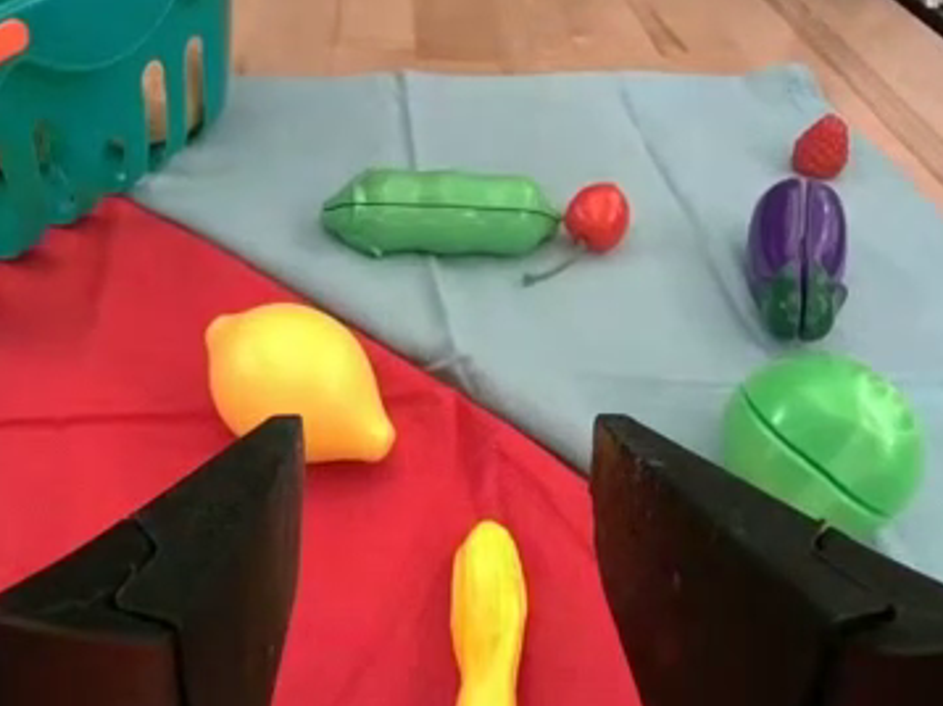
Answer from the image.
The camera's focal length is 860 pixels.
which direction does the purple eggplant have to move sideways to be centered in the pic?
left

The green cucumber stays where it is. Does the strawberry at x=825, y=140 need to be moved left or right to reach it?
left

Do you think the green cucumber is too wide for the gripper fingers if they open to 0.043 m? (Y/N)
N

